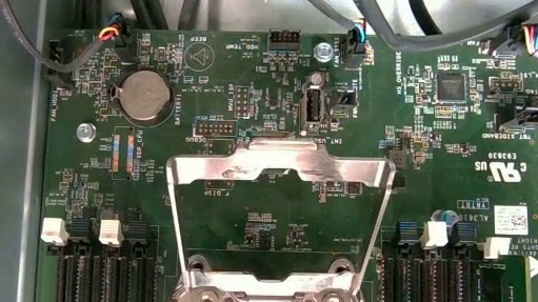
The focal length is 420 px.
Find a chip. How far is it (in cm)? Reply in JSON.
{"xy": [451, 83], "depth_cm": 16.7}
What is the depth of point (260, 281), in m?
0.15
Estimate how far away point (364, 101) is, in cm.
16.7
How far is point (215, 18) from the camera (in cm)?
18.7
